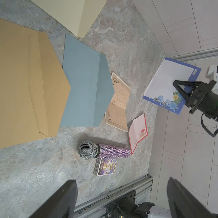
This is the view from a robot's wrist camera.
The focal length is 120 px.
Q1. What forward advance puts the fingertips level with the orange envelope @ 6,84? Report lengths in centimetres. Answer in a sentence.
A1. Only counting the approach direction, the orange envelope @ 6,84 is forward of the fingertip plane by 16.5 cm.

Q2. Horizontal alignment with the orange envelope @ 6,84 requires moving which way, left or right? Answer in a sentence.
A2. To center on the orange envelope @ 6,84, the arm must translate left.

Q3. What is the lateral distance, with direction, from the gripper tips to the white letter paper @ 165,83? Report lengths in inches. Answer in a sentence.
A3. Taken left-right from the claw, the white letter paper @ 165,83 is located 5.2 in right.

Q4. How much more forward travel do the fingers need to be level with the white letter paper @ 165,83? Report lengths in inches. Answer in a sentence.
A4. The fingertips would come level with the white letter paper @ 165,83 after a forward move of 12.5 in.

